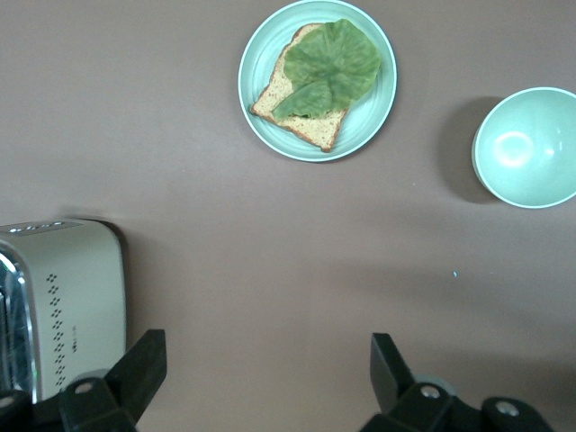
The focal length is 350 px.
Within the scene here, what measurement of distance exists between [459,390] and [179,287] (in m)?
0.430

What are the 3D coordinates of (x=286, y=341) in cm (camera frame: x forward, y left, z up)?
(51.0, 0.6, -17.8)

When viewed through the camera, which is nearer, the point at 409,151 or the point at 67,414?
the point at 67,414

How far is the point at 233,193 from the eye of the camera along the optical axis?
491 millimetres

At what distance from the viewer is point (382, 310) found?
0.488 m

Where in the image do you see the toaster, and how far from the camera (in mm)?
(63, 301), 388 mm

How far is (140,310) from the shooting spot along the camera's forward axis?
1.736 ft

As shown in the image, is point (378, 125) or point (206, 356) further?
point (206, 356)

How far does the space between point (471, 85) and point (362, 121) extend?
0.144 metres

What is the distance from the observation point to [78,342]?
41.2cm

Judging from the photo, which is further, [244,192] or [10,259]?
[244,192]

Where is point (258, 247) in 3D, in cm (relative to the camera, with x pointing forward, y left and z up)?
(49.7, 4.6, -4.0)

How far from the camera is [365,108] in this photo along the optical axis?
17.68 inches

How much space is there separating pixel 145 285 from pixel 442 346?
44.0cm

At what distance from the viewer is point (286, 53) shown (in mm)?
431

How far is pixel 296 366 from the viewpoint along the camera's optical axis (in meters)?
0.513

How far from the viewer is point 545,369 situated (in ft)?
1.556
